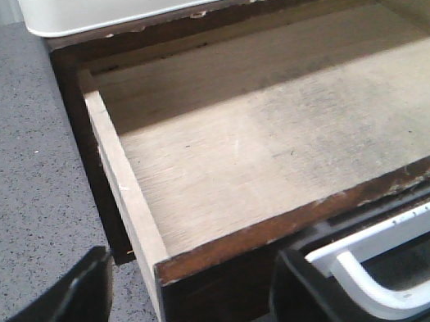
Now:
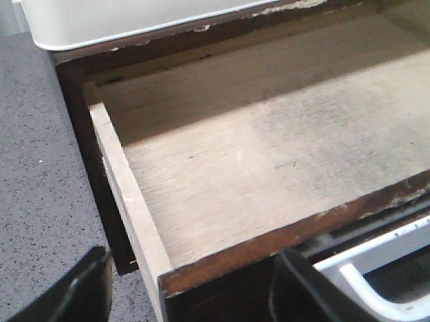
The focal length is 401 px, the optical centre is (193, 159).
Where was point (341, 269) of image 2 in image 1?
[338, 256]
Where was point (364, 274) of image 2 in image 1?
[362, 262]
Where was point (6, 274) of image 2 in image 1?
[2, 264]
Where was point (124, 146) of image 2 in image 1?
[120, 135]
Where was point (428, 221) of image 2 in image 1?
[426, 209]
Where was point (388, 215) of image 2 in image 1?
[386, 202]
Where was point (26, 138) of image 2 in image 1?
[22, 129]
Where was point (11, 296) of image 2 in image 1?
[7, 286]
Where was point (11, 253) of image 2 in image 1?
[7, 244]
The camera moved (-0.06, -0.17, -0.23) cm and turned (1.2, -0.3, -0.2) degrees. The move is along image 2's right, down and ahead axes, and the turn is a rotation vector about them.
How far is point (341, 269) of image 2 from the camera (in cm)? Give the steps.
In image 1: (338, 256)
Lens distortion: small
Corrected for the turn = (338, 256) rotated by (-1.2, 0.3, 0.2) degrees = (341, 266)
Disparity in y = 266 - 269 = -3 px, too small to triangulate
Estimated depth ≈ 17.2 cm
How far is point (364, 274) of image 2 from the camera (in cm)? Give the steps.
In image 1: (362, 262)
Lens distortion: small
Corrected for the turn = (362, 262) rotated by (-1.2, 0.3, 0.2) degrees = (365, 272)
Disparity in y = 272 - 274 = -2 px, too small to triangulate
Estimated depth ≈ 19.4 cm
